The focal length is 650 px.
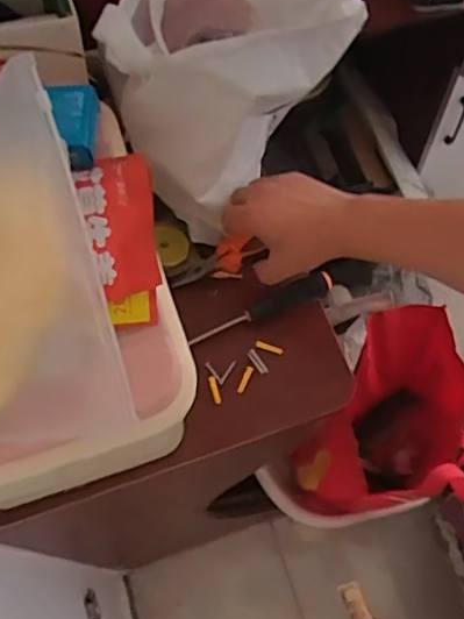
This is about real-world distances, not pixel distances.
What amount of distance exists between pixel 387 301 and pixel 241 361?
1.866 feet

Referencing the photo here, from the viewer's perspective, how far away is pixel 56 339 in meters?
0.431

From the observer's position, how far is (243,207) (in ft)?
2.084

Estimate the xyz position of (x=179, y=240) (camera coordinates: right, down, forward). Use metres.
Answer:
(-0.058, -0.077, 0.719)

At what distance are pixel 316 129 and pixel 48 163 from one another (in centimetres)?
92.9

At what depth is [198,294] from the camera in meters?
0.702

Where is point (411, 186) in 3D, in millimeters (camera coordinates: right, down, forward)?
(367, -251, 1310)

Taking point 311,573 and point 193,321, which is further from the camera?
point 311,573

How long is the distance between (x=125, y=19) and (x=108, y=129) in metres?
0.090

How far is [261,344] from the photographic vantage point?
0.693 meters

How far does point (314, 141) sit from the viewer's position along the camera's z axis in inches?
50.34

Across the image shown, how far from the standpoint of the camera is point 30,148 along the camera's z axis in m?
0.413

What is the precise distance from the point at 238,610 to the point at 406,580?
1.278 ft

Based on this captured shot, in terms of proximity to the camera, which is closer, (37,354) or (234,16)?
(37,354)

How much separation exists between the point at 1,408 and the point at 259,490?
2.401 ft

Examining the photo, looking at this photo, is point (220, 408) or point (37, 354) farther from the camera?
point (220, 408)

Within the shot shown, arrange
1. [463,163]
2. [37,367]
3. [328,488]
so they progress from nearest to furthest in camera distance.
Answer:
1. [37,367]
2. [328,488]
3. [463,163]

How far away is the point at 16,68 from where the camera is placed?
0.414m

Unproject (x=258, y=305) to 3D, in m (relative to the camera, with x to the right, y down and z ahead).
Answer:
(0.029, -0.005, 0.696)

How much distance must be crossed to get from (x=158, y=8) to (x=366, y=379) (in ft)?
2.026

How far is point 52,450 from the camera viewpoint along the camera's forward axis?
1.468 ft

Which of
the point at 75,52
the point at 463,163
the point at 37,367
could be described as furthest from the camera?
the point at 463,163

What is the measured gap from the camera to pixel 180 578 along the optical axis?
4.763 ft
